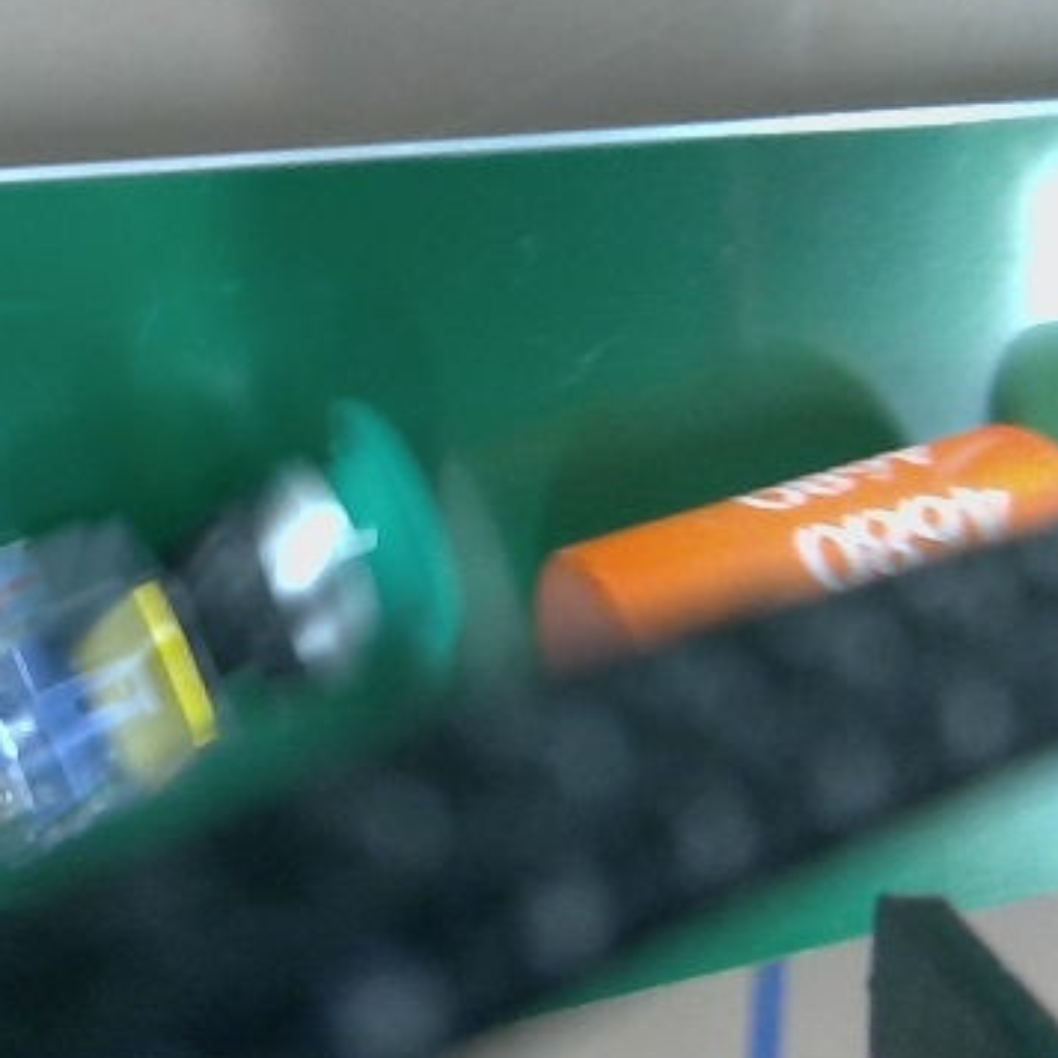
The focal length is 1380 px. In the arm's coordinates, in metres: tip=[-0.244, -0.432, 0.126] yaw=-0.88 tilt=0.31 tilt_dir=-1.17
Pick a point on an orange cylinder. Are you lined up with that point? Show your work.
Orange cylinder: at (848, 524)
Spot straight below the gripper: (438, 931)
Error right in the picture ≈ 0.087 m
Error up in the picture ≈ 0.029 m
Picture right, in the arm's axes = (cos(yaw), sin(yaw)) = (cos(-0.88), sin(-0.88)) = (0.637, -0.771)
Picture up, in the arm's axes = (-sin(yaw), cos(yaw)) = (0.771, 0.637)
Move = error right · picture right + error up · picture up = 0.087 · (0.637, -0.771) + 0.029 · (0.771, 0.637) = (0.078, -0.049) m
New position = tip + move = (-0.244, -0.432) + (0.078, -0.049) = (-0.166, -0.481) m
Length of the move = √(0.078² + (-0.049)²) = 0.092 m
Lined up (within 0.02 m)? 0.092 ≥ 0.02, so no
